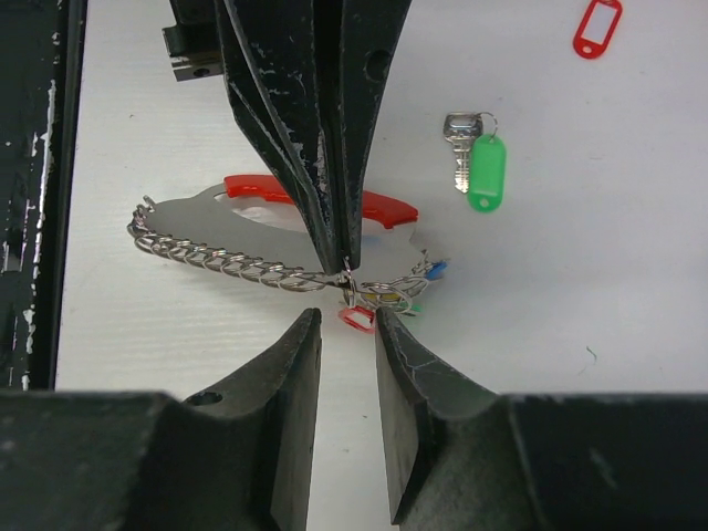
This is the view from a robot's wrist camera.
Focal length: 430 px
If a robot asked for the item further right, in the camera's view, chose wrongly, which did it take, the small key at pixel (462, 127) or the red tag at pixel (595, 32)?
the small key

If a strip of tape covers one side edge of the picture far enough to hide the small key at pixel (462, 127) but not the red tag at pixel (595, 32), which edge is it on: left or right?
left

